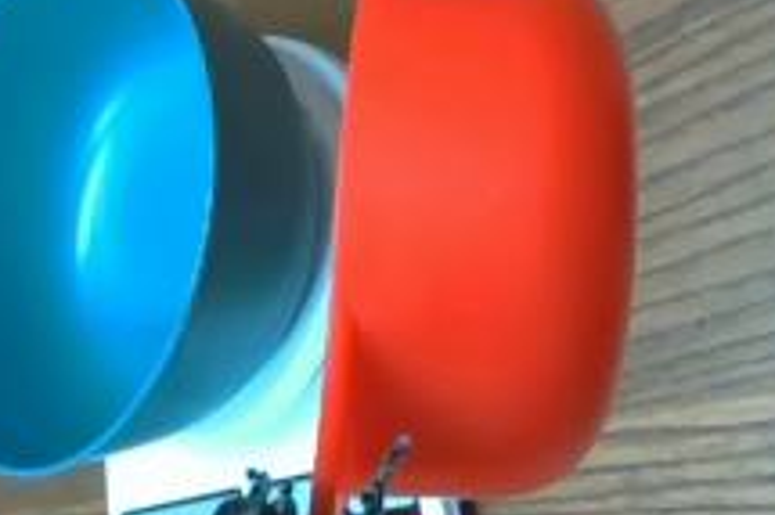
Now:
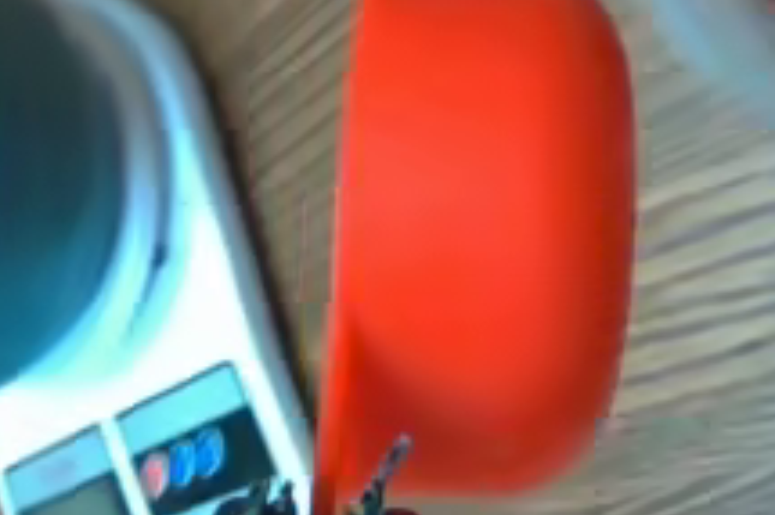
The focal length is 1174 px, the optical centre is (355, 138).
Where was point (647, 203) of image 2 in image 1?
out of view
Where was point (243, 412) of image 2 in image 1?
hidden
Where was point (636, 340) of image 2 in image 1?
out of view
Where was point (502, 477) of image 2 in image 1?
on the gripper
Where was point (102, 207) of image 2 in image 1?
[299, 276]
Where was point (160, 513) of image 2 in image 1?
out of view
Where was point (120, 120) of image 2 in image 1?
[327, 189]
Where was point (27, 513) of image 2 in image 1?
out of view
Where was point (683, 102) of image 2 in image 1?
out of view
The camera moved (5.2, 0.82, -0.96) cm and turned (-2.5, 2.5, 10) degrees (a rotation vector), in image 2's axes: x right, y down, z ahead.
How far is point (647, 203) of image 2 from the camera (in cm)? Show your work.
Match in image 1: out of view, so can't triangulate
Depth by eye: about 30.1 cm
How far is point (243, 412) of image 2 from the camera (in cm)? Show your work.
Match in image 1: hidden, so can't triangulate
Depth by eye: about 36.4 cm
